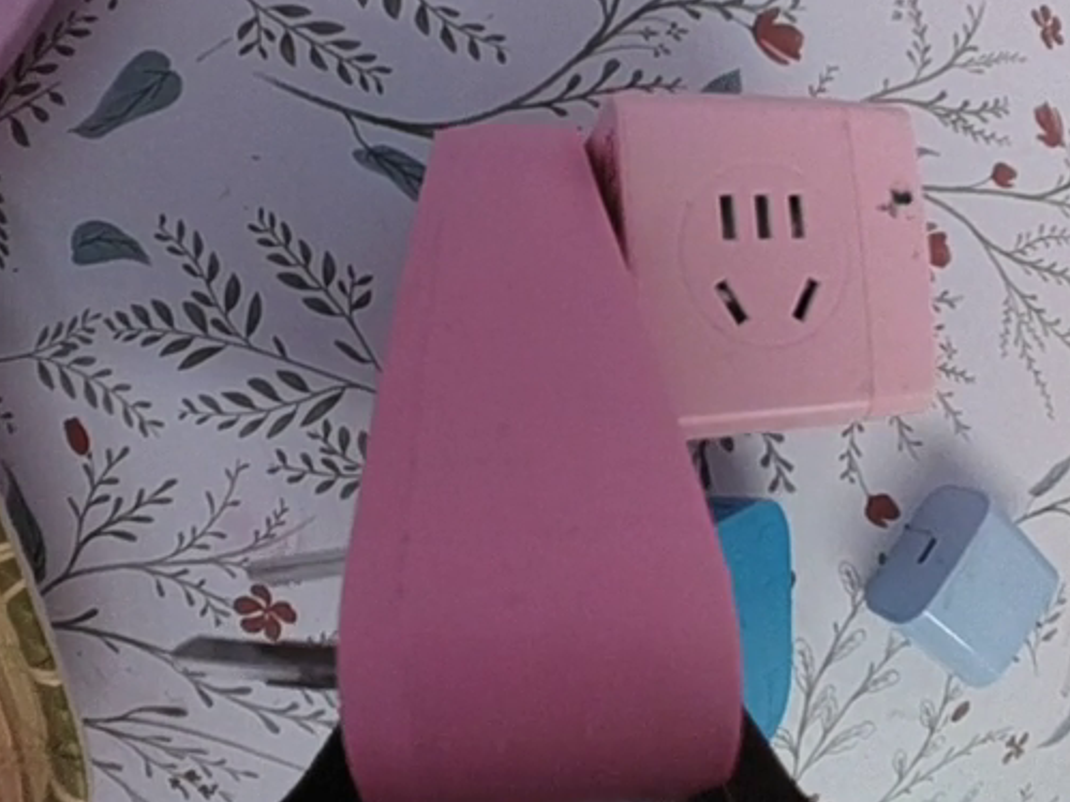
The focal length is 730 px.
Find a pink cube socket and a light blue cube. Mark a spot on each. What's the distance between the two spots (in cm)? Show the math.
Pink cube socket: at (768, 215), depth ≈ 11.8 cm
Light blue cube: at (963, 582), depth ≈ 15.5 cm
Difference across the image ≈ 10.9 cm
Depth difference = 15.5 − 11.8 = 3.7 cm
Total distance = √(difference across the image² + depth difference²) = √(10.9² + 3.7²) = 11.5 cm
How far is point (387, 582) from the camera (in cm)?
5.3
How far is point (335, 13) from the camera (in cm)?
17.1
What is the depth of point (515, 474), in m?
0.063
